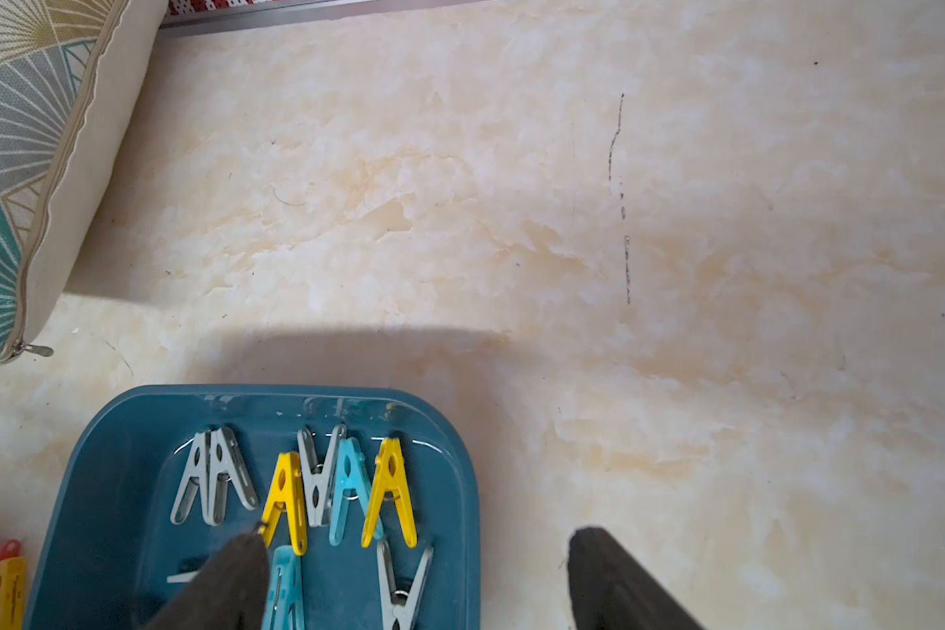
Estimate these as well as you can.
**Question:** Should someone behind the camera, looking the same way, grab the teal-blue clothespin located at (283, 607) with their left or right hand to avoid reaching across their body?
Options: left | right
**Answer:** left

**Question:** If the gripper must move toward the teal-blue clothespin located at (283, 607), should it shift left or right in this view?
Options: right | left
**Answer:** left

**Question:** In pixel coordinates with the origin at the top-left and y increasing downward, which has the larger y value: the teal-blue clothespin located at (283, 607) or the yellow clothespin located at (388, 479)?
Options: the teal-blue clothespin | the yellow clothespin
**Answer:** the teal-blue clothespin

